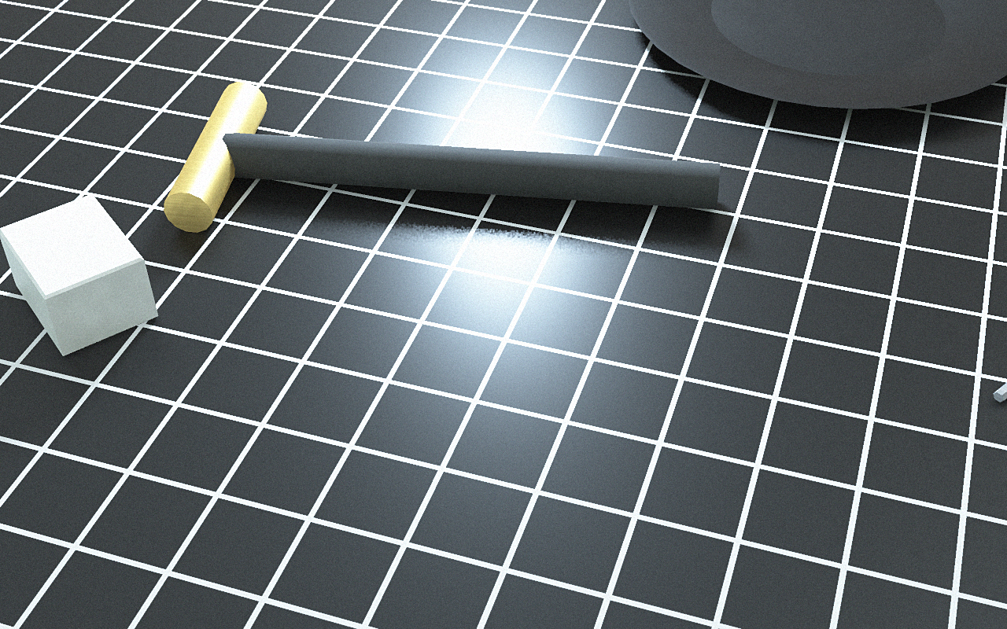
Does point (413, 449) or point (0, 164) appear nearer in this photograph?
point (413, 449)

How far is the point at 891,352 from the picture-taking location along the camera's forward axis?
0.647m

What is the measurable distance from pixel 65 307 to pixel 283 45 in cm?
29.7

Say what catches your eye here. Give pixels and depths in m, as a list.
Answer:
- block (79, 274): 0.641 m

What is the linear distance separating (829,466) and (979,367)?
0.103 metres

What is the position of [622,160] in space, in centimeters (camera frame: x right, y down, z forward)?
(6.4, -8.4, 72.7)

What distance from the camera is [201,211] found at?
716 millimetres

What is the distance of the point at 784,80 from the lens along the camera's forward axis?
0.810 meters

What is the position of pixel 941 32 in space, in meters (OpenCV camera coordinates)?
(0.281, -0.181, 0.862)

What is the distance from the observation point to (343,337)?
662 millimetres

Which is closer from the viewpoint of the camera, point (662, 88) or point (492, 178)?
point (492, 178)

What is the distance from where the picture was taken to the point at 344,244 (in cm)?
71.7

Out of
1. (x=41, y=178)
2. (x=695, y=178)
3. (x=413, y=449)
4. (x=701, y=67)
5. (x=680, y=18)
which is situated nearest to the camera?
(x=413, y=449)

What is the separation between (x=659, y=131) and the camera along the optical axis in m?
0.791

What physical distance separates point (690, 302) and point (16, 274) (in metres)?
0.339

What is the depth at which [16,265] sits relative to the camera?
26.14 inches

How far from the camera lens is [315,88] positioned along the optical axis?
833mm

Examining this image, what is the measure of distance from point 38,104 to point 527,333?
36.7 cm
